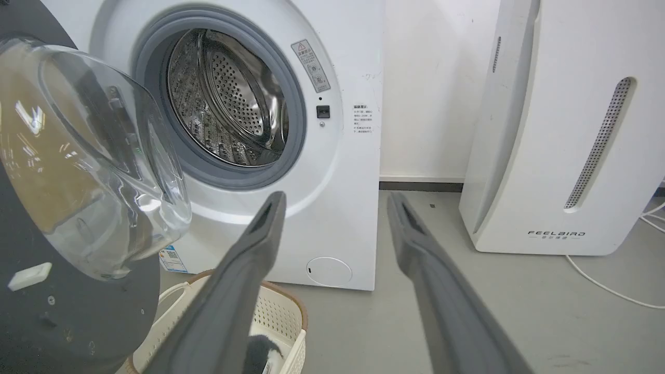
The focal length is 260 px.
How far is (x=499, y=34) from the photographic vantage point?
1.931 ft

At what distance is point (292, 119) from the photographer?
0.447 meters

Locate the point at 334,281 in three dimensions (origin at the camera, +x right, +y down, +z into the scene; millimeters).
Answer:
(8, 243, 642)

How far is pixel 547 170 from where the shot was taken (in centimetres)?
56.3

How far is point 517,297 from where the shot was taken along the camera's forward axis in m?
0.622

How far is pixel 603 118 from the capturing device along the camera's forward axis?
0.489 m

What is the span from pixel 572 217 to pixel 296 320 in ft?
2.313

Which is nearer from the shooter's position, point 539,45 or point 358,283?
point 539,45

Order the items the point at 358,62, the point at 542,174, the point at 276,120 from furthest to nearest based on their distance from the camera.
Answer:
the point at 276,120 → the point at 542,174 → the point at 358,62

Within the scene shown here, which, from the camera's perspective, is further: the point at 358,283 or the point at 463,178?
the point at 463,178

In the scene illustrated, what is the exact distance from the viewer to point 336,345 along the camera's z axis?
22.20 inches

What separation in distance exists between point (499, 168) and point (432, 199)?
15.23 inches

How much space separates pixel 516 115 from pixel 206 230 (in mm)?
753

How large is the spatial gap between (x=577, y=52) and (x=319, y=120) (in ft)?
1.583

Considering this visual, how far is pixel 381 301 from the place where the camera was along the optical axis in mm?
648

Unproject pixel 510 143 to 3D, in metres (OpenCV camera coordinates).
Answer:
(0.412, -0.095, 0.583)

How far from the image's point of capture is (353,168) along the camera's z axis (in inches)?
18.17

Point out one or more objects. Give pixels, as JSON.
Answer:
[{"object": "door", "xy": [77, 321]}]
